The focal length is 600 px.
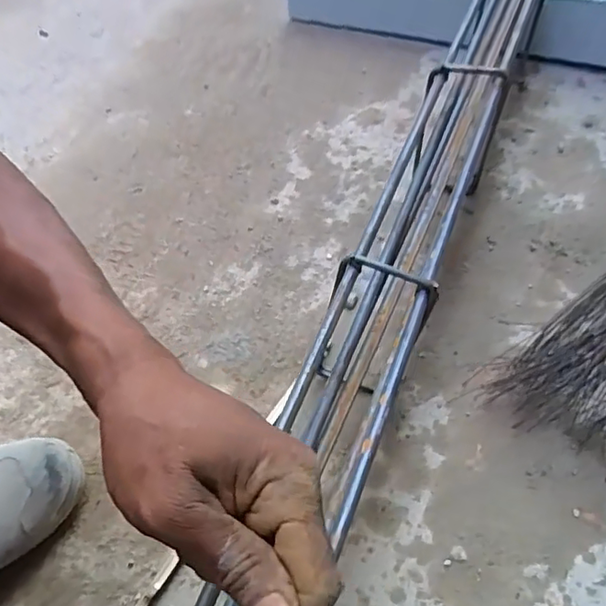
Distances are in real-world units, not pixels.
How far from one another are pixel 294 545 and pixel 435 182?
0.43m

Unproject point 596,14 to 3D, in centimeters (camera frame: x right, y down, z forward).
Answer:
(35.4, -33.9, 78.0)

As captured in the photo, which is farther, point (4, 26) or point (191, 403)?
point (4, 26)

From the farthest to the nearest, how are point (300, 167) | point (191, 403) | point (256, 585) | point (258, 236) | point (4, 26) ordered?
point (4, 26)
point (300, 167)
point (258, 236)
point (191, 403)
point (256, 585)

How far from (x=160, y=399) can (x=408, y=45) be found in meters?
0.81

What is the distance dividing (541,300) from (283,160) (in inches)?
13.70

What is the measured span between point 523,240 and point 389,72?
0.35 metres

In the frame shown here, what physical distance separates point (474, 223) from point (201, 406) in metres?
0.52

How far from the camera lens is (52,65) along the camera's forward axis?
0.95 metres

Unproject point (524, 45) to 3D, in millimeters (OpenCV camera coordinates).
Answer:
(291, -328, 840)

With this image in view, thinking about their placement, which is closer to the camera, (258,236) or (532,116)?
(258,236)

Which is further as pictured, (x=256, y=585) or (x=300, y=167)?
(x=300, y=167)

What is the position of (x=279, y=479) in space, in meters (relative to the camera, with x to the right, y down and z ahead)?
(-0.008, 0.061, 0.196)

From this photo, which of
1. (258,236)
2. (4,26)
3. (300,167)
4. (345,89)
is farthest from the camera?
(4,26)

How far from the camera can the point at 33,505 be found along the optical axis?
441 mm

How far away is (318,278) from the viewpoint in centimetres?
62.4

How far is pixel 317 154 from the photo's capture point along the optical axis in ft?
2.50

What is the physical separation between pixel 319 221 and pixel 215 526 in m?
0.52

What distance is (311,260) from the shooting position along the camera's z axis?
63.9 centimetres

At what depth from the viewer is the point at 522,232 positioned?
64.3 cm

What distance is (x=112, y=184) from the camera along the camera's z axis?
75.8cm

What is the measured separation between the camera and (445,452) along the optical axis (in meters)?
0.49

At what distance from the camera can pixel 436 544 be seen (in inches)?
16.97
